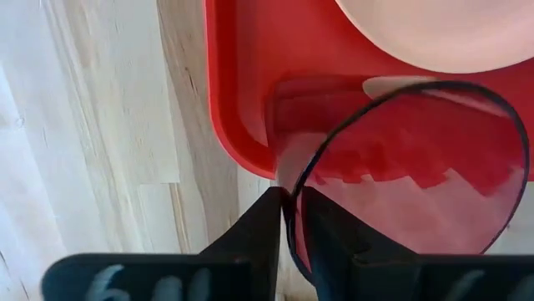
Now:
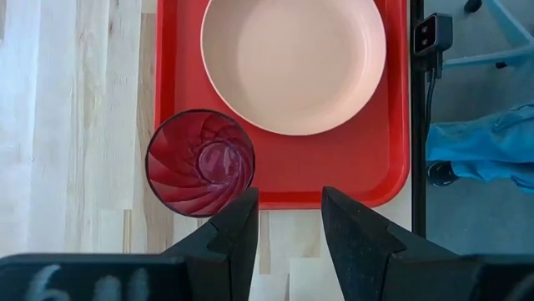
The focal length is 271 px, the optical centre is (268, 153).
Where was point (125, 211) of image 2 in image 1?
[171, 184]
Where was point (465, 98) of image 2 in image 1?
out of view
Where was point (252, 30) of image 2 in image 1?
out of view
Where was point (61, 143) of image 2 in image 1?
[54, 93]
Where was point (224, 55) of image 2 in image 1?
out of view
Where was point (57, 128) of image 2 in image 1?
[41, 69]
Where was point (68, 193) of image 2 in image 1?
[89, 165]
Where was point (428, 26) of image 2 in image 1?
out of view
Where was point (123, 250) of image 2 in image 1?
[178, 229]
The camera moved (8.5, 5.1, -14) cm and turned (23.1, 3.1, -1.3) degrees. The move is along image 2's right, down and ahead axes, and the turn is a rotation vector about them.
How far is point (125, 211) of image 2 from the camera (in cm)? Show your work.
In image 1: (171, 184)
Lens distortion: small
Without the rotation = (171, 184) rotated by (-23.1, -3.1, 1.3) degrees = (136, 306)
Parallax in y = 306 - 211 = 95 px
Pixels from centre = 306 - 153 = 153 px
Depth = (focal length × move down - pixels from centre × move ahead) / parallax = (271 × 5.1 - 153 × (-14)) / 95 = (1382.1 - (-2142)) / 95 = 3524.1 / 95 = 37.1 cm
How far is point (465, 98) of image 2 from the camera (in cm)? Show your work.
In image 1: out of view, so can't triangulate
Depth ≈ 141.7 cm
